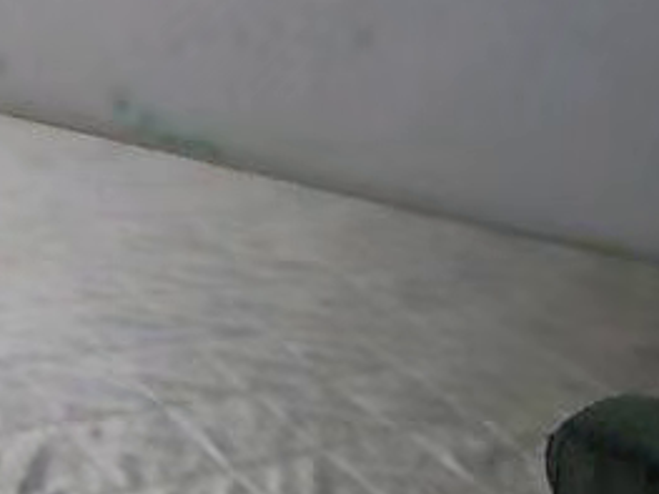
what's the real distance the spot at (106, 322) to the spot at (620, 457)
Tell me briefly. The estimated distance from the spot at (620, 457) to the spot at (106, 322) is 81.9 centimetres.
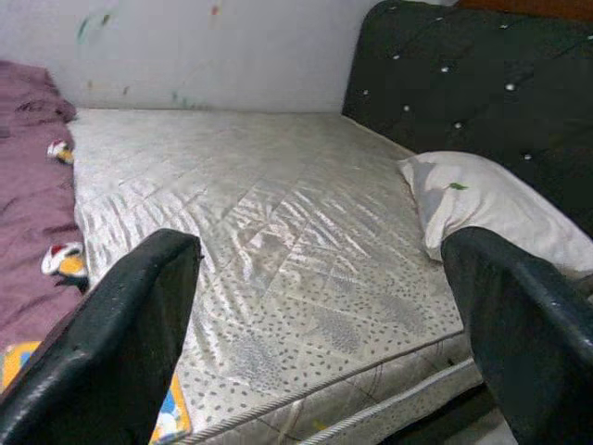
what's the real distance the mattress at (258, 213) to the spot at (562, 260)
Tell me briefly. The estimated distance from the spot at (562, 260) to the mattress at (258, 213) is 65.2 centimetres.
